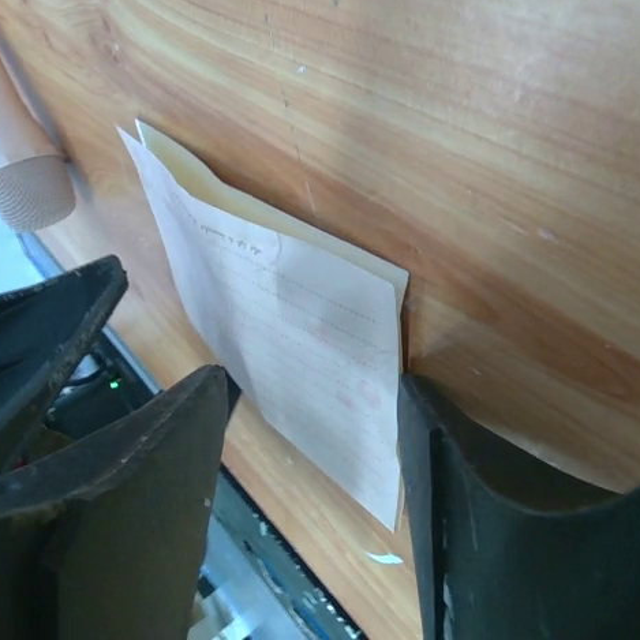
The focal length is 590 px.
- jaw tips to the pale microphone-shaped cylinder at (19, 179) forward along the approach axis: 0.161 m
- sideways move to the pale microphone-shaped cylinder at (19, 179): 0.157 m to the left
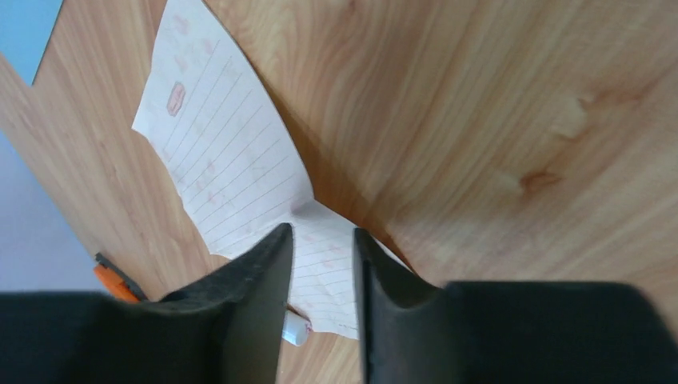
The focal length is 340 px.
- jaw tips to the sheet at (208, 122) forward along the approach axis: 0.060 m
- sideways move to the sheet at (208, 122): 0.061 m to the left
